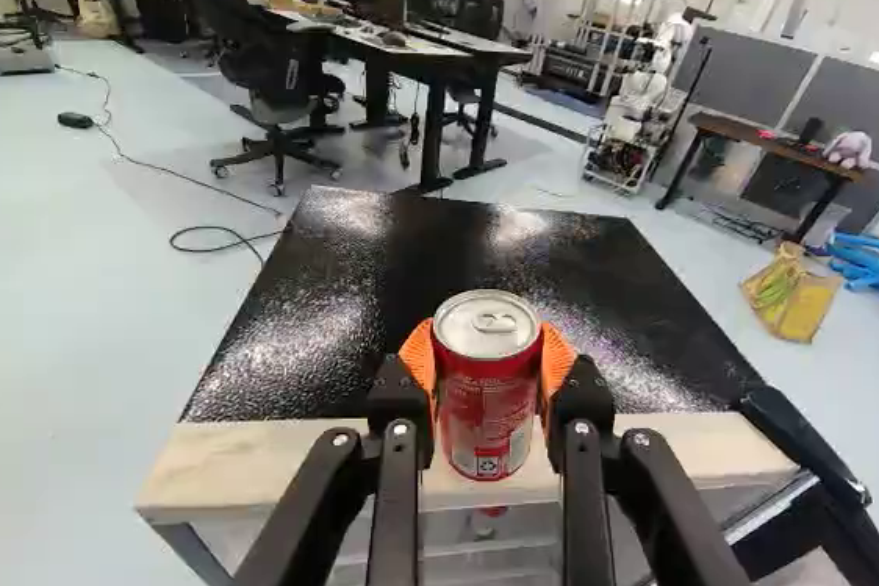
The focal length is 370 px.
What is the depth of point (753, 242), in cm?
266.9
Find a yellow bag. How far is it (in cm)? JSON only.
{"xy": [789, 296], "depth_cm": 178.3}
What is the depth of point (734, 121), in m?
2.81
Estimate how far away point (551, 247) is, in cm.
47.7
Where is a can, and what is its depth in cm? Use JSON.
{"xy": [485, 330], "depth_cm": 18.0}
